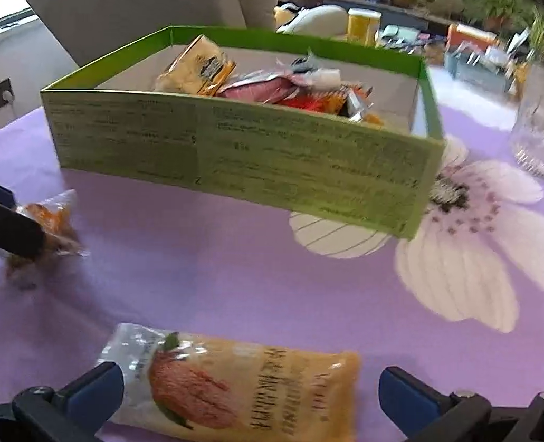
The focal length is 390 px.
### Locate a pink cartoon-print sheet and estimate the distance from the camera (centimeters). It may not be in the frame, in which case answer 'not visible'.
not visible

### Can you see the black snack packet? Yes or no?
no

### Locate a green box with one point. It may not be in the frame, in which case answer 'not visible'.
column 247, row 155

